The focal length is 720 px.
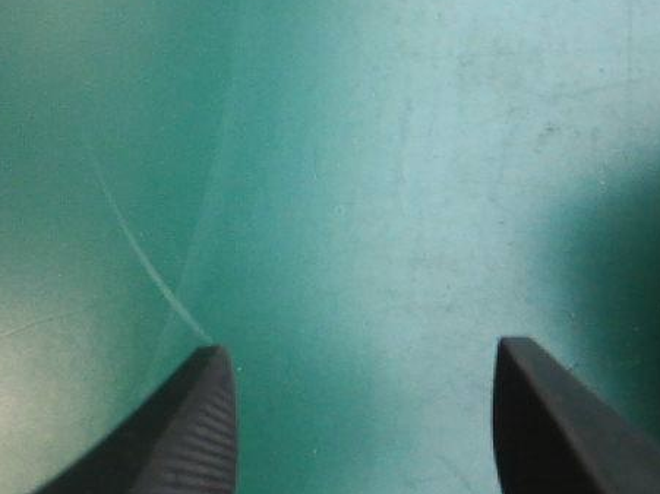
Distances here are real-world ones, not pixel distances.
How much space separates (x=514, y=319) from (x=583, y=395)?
0.178 metres

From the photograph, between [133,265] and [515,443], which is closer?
[515,443]

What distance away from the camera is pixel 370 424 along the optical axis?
0.264 m

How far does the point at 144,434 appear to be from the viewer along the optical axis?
9.1 centimetres

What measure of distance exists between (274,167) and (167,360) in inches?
3.19

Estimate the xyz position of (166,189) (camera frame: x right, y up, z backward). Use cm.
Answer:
(-6.2, 2.2, -27.5)

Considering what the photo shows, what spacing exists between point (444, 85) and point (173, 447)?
223 mm

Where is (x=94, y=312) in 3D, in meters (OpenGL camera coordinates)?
(-0.085, -0.023, -0.268)

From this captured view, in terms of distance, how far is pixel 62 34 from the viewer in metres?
0.284

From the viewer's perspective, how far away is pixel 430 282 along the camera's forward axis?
27.2 cm

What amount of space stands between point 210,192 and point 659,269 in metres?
0.174

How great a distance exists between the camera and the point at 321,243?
273mm

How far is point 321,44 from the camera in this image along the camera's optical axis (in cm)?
28.5

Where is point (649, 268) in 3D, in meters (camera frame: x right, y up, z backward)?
(0.122, -0.008, -0.275)

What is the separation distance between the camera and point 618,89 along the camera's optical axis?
28.5 cm

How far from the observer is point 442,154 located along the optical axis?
280 mm

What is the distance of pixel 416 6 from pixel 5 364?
0.674 ft

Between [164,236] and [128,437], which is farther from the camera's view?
[164,236]

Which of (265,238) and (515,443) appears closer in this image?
(515,443)

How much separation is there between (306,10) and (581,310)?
0.522 feet

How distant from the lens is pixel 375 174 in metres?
0.278
